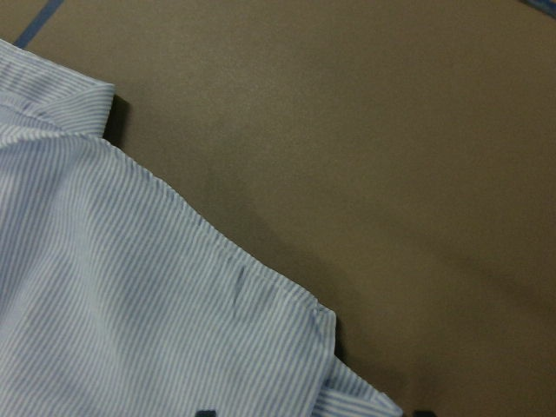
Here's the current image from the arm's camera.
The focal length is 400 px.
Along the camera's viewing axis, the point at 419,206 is 17.1 centimeters out.
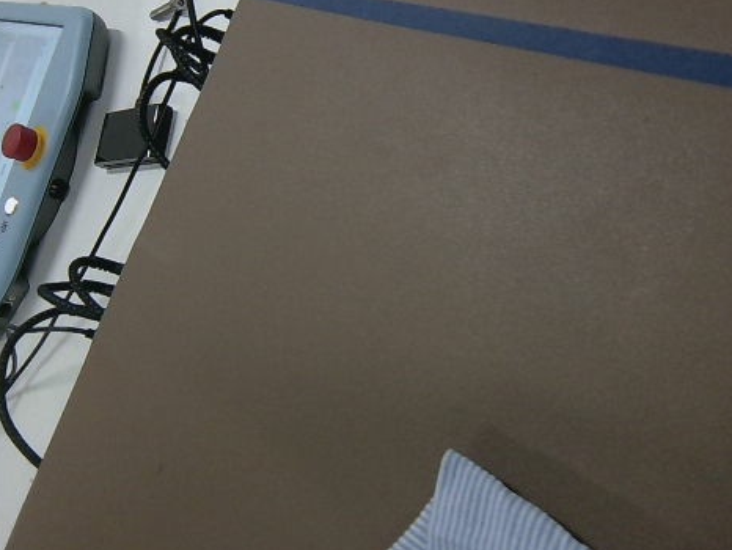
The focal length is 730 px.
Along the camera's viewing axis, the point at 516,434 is 22.6 centimeters out.
